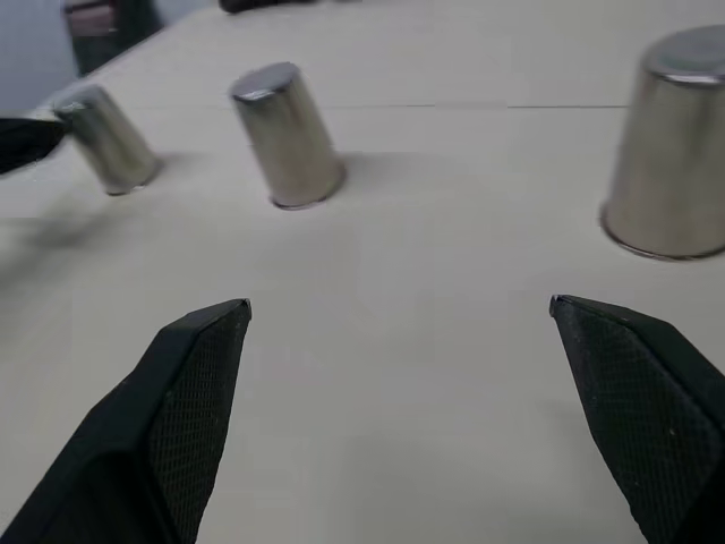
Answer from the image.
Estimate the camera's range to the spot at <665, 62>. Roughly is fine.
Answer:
It's 169 mm away.
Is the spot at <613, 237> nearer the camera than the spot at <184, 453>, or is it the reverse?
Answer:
It looks like the spot at <184, 453> is nearer.
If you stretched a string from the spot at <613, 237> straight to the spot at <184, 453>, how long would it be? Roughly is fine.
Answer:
Around 218 mm.
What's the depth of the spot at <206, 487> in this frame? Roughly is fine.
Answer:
It's roughly 73 mm from the lens.
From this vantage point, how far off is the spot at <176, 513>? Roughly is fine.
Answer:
That's 63 mm.
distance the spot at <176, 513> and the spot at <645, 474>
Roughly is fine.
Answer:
Around 71 mm.
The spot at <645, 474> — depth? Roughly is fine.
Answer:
Somewhere near 69 mm.
